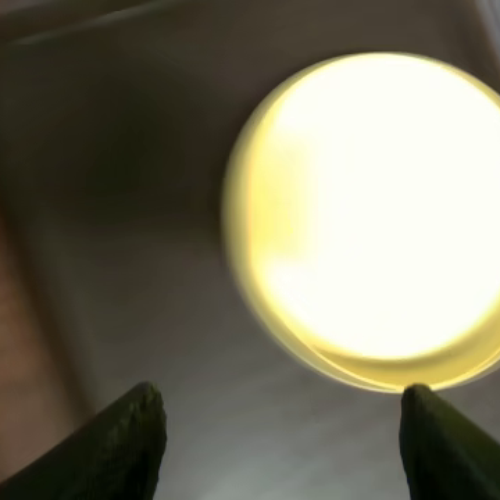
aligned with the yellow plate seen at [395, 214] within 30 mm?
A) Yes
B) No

B

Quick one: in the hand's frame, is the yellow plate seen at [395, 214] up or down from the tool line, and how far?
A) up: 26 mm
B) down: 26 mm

B

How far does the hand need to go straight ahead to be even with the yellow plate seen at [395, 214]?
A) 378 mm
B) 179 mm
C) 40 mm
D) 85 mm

B

